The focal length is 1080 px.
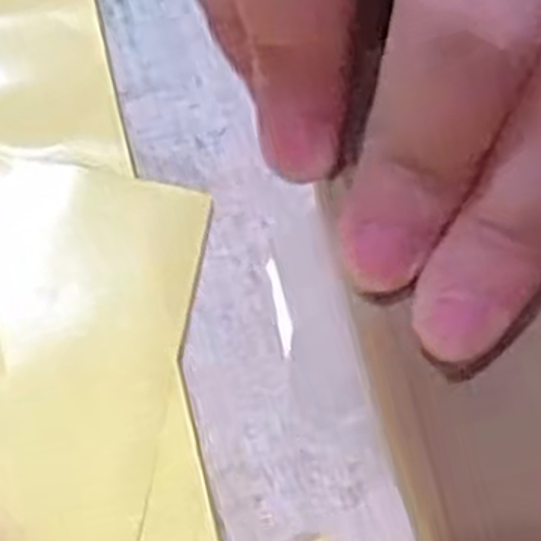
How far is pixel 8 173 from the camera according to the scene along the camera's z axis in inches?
13.21

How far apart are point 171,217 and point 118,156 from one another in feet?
0.087

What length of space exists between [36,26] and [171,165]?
6.6cm

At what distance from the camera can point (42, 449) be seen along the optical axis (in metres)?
0.310

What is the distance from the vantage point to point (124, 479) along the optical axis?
310mm

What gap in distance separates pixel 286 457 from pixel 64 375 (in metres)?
0.070

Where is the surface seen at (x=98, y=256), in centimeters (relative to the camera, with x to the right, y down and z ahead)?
(-5.2, -0.4, 32.9)

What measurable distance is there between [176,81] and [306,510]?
0.459 ft

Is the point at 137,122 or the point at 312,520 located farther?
the point at 137,122

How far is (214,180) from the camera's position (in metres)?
0.337

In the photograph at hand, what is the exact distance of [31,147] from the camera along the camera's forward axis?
338mm

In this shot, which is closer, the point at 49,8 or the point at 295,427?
the point at 295,427

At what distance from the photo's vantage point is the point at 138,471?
31.1 centimetres

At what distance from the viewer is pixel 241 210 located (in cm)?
33.5

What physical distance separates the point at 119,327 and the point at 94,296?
1.2 cm

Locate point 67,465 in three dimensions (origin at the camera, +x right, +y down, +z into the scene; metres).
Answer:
(-0.059, 0.057, 0.310)

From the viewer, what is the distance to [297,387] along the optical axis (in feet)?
1.046

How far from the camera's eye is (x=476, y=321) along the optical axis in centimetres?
16.6

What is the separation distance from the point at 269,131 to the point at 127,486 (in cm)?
16.5

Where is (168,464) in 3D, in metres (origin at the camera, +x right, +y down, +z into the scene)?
(-0.030, 0.057, 0.312)
